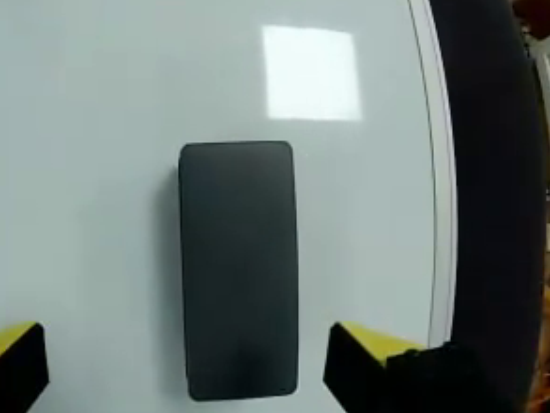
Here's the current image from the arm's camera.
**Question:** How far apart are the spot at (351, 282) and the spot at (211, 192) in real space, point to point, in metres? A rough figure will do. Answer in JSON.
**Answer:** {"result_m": 0.10}

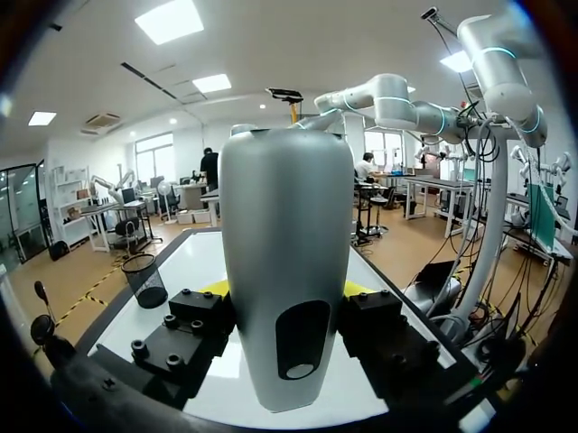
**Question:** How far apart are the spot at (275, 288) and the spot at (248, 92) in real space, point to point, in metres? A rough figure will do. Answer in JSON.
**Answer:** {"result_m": 4.17}

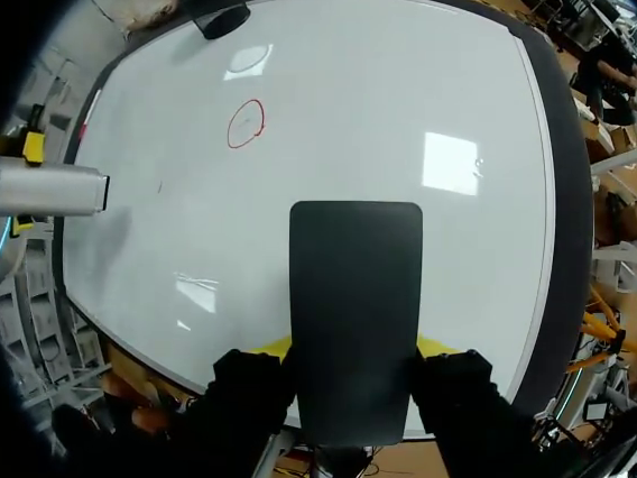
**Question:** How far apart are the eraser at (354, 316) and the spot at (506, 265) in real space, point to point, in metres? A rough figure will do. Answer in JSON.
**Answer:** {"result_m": 0.18}

